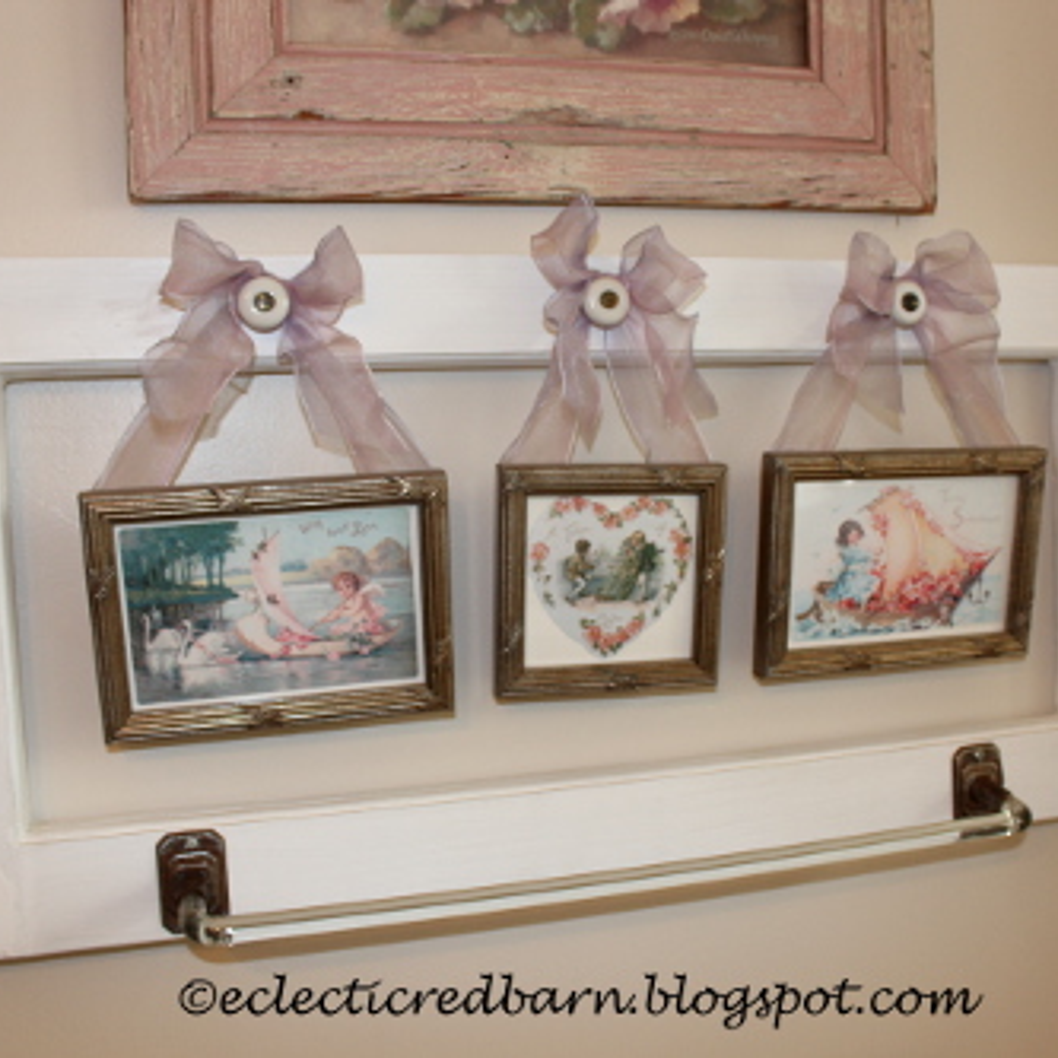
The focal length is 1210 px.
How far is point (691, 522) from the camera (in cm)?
69.4
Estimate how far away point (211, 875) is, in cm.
65.6
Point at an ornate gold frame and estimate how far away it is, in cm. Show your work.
Position in the image: (252, 506)
Opposite edges: (93, 621), (449, 589)
Span in pixels = sqrt((449 - 93)^2 + (621 - 589)^2) = 357 px
True span: about 18.8 cm
Distance from the camera = focal length * true span / span in pixels = 1210 * 18.8 / 357 = 63.7 cm
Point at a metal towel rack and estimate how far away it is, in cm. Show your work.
Position in the image: (220, 929)
Opposite edges: (163, 916), (1027, 814)
Span in pixels = sqrt((1027 - 163)^2 + (916 - 814)^2) = 870 px
True span: about 47.0 cm
Distance from the camera = focal length * true span / span in pixels = 1210 * 47.0 / 870 = 65.4 cm
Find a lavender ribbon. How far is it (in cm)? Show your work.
Position in the image: (233, 351)
Opposite edges: (144, 373), (360, 354)
Span in pixels = sqrt((360 - 144)^2 + (373 - 354)^2) = 217 px
True span: about 11.5 cm
Distance from the camera = focal length * true span / span in pixels = 1210 * 11.5 / 217 = 64.1 cm
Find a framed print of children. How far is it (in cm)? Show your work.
Position in the image: (897, 557)
Opposite edges: (760, 592), (1040, 519)
Span in pixels = sqrt((1040 - 760)^2 + (592 - 519)^2) = 289 px
True span: about 17.5 cm
Distance from the camera = focal length * true span / span in pixels = 1210 * 17.5 / 289 = 73.3 cm
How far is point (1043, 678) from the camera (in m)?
0.80
